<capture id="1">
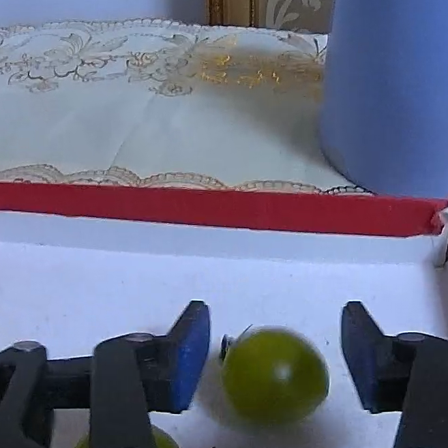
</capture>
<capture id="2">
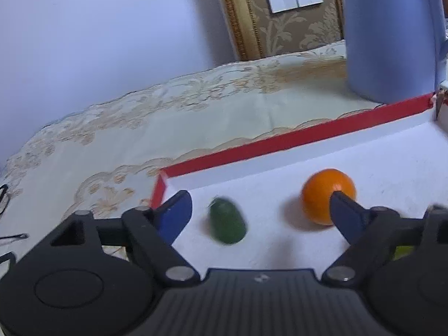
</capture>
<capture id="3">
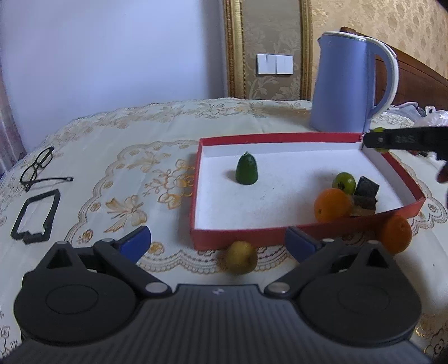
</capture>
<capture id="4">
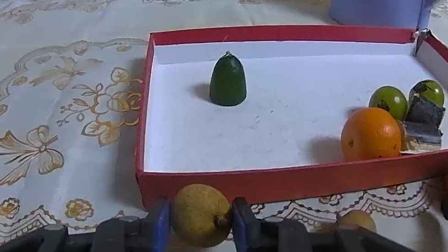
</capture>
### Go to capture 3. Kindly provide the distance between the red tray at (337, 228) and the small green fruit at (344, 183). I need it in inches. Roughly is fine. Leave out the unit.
3

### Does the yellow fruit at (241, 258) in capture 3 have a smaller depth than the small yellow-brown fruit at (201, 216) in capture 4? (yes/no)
No

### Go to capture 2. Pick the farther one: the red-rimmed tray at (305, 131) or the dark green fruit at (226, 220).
red-rimmed tray

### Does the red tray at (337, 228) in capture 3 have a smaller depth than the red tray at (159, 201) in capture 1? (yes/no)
Yes

